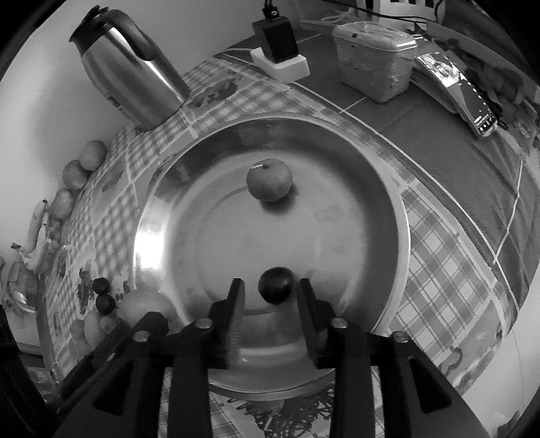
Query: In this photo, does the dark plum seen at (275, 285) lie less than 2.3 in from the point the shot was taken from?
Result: nope
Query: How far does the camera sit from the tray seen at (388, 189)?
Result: 4.7 in
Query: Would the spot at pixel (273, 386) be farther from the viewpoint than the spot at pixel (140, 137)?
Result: nope
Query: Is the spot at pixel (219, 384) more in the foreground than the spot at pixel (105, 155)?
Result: yep
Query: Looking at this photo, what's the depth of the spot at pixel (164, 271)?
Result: 7.3 in
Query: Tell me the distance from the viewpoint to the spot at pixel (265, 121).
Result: 6.8 in
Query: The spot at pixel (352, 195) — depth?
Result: 6.0 in
